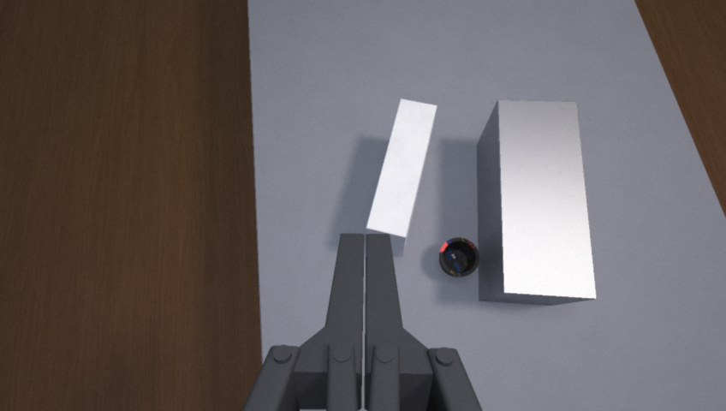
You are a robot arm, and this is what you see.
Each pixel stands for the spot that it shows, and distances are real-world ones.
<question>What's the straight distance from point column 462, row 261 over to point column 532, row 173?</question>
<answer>14.4 centimeters</answer>
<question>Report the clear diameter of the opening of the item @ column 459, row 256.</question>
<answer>3.8 centimeters</answer>
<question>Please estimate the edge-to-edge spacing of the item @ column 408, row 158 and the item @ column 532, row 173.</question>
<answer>6.7 centimeters</answer>
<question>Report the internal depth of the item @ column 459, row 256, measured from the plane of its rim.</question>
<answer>3.3 centimeters</answer>
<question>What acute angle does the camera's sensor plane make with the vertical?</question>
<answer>72°</answer>
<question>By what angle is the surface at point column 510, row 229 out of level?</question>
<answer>0°</answer>
